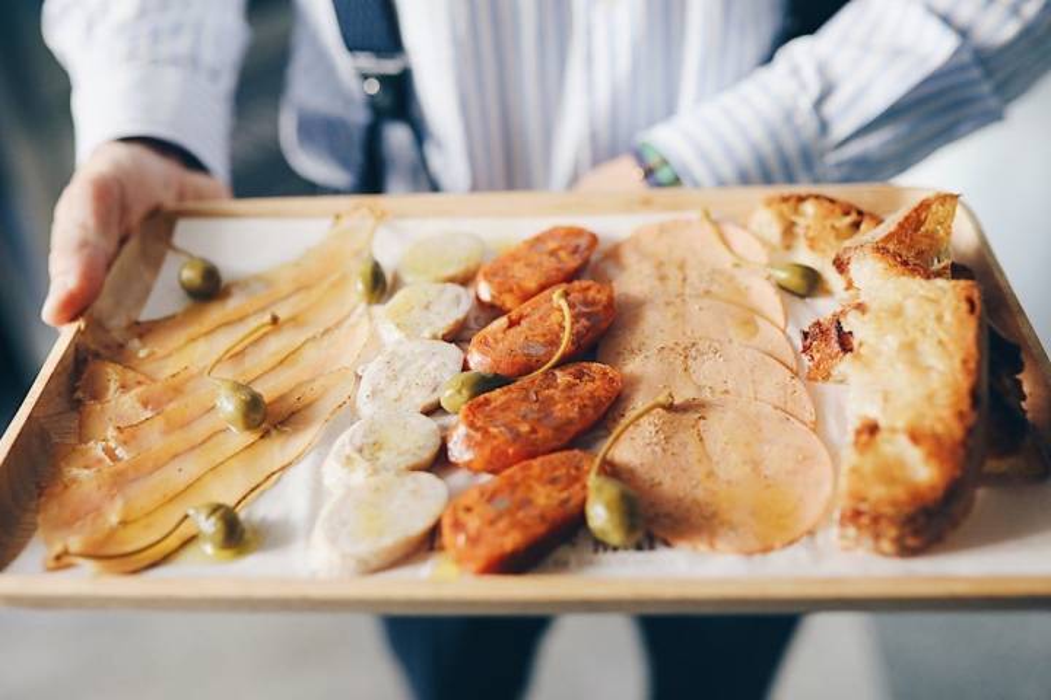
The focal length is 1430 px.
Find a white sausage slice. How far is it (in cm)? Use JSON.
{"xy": [375, 522], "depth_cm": 49.2}
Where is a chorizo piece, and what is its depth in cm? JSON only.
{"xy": [532, 416], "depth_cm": 52.7}
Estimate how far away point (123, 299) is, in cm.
61.1
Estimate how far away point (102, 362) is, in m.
0.575
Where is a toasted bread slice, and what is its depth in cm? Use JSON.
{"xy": [911, 413], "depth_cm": 48.7}
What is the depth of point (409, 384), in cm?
55.0
